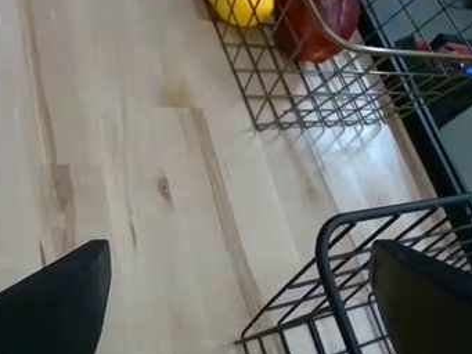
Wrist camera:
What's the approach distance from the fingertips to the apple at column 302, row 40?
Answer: 32.2 cm
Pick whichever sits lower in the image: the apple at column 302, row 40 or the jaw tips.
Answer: the jaw tips
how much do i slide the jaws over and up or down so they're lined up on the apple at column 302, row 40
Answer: right by 6.9 cm and up by 3.7 cm
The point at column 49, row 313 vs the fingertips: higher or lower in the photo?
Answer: lower
